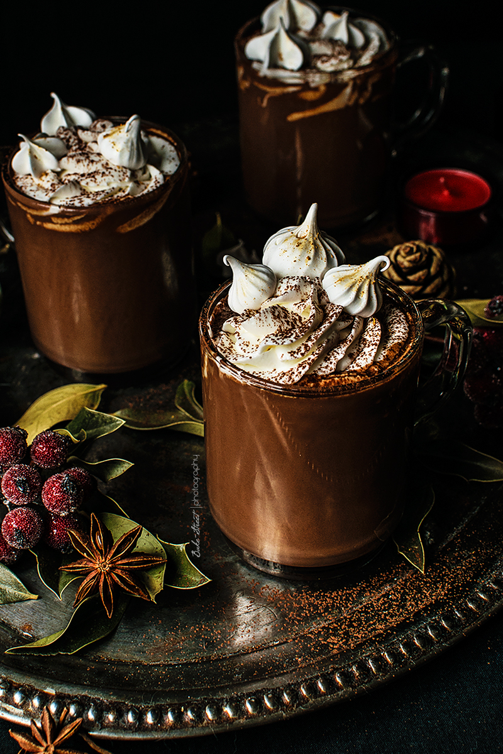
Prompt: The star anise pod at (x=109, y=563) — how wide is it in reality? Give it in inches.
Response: The star anise pod at (x=109, y=563): about 1.5 in.

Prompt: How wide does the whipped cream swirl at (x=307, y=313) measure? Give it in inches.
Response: The whipped cream swirl at (x=307, y=313): about 2.5 in.

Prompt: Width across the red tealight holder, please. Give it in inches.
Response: About 1.8 in across.

